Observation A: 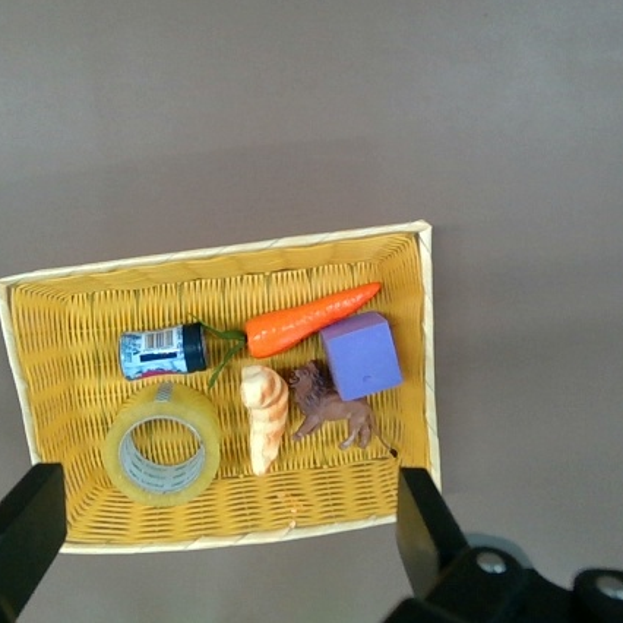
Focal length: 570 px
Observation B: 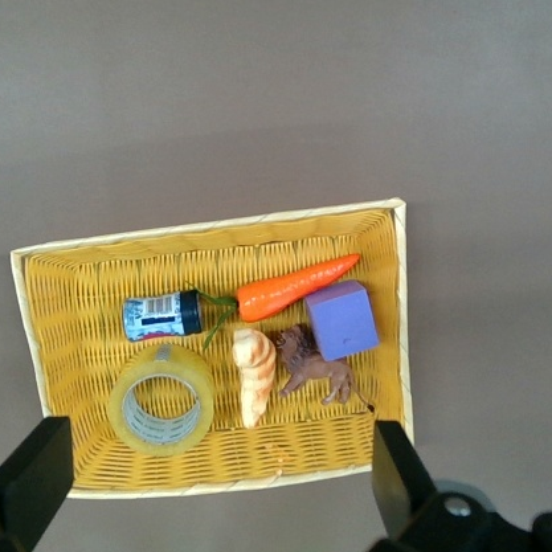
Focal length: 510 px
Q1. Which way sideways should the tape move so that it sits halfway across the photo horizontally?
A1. right

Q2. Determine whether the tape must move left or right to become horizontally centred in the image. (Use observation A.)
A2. right

